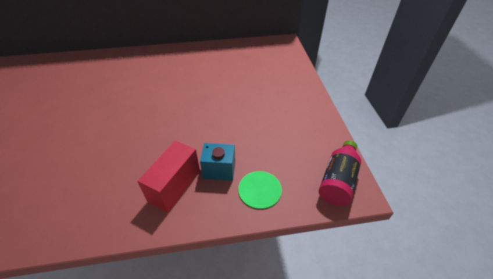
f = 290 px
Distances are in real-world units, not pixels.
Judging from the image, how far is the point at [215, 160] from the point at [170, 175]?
Approximately 94 millimetres.

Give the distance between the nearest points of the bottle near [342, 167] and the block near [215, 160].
Approximately 175 millimetres.

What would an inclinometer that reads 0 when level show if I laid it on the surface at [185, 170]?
Approximately 90°.

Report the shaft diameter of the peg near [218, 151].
Approximately 25 millimetres.

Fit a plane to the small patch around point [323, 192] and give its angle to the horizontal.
Approximately 90°.

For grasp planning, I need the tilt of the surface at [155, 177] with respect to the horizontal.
Approximately 0°.

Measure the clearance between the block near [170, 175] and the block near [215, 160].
Approximately 9 millimetres.

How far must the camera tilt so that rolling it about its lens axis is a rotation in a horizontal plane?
Approximately 42°.

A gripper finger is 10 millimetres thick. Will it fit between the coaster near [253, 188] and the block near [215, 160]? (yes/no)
Yes.

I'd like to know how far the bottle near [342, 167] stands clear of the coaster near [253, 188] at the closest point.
Approximately 74 millimetres.

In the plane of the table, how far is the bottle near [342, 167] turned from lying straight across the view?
Approximately 65°.

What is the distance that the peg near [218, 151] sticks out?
Approximately 10 millimetres.

